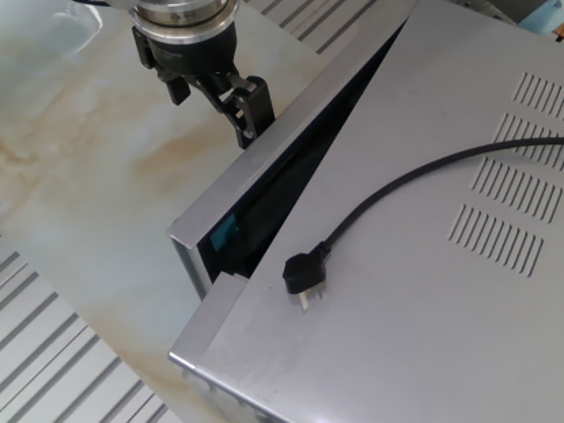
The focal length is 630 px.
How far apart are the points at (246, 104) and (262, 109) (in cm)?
2.6
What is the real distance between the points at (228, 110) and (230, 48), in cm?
6.5
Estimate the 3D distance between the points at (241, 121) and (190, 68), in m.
0.080
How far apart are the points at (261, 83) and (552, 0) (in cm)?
49.6
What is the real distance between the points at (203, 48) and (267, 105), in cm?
8.5
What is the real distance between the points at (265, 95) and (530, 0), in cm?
48.4
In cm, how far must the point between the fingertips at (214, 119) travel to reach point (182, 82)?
4.9
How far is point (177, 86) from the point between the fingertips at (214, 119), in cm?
4.9
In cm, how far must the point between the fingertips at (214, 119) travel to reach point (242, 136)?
5.5
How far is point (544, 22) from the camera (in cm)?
87.1
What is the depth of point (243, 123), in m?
0.588
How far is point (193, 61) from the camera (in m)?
0.518
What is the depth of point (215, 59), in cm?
52.6
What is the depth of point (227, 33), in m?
0.522
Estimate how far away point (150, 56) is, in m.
0.607
